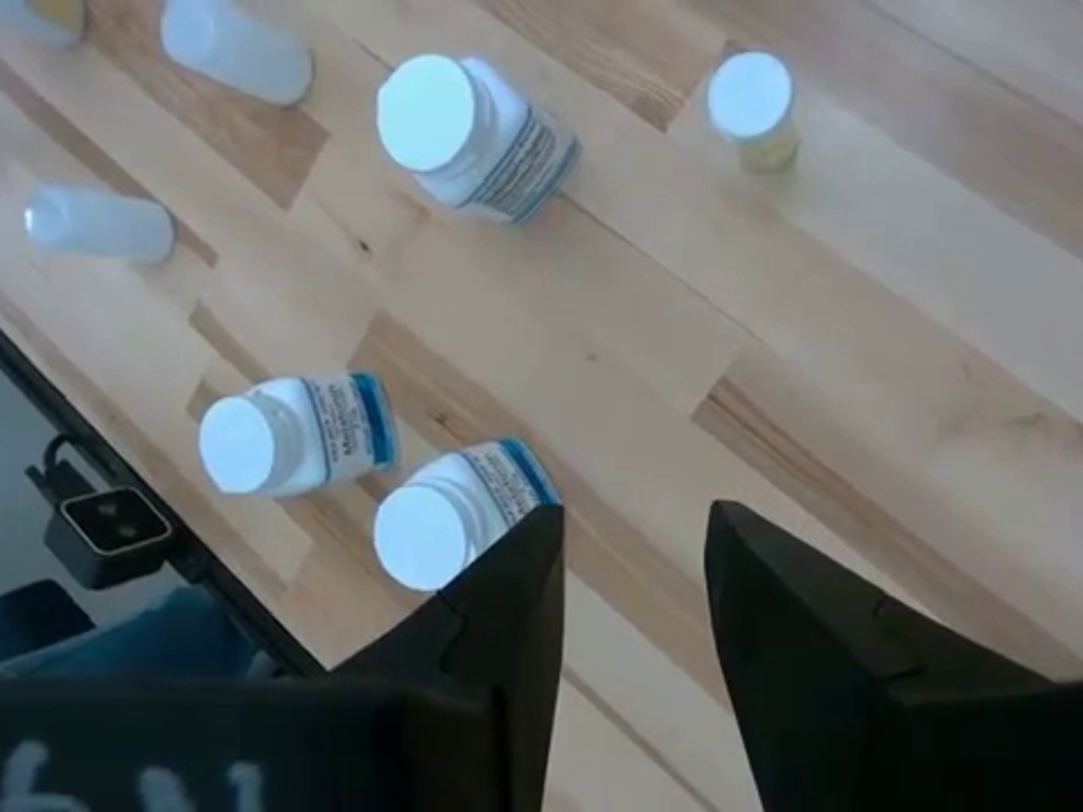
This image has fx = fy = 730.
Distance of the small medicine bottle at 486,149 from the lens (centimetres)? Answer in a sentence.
The range from the camera to the small medicine bottle at 486,149 is 25.8cm.
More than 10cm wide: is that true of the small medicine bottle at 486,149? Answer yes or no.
No.
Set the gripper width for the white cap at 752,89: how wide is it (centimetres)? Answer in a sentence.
The estimated width of the white cap at 752,89 is 2.7cm.
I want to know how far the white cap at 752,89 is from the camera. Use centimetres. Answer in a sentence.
The z-distance from the camera to the white cap at 752,89 is 23.2cm.
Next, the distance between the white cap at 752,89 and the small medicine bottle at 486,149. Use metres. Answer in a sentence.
The direct distance between the white cap at 752,89 and the small medicine bottle at 486,149 works out to 0.092m.
